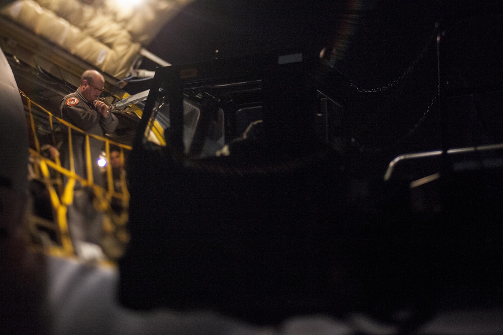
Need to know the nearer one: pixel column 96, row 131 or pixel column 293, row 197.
pixel column 293, row 197

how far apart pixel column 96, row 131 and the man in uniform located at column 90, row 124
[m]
roughly 0.08 m

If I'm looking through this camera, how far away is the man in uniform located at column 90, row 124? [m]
roughly 4.06 m

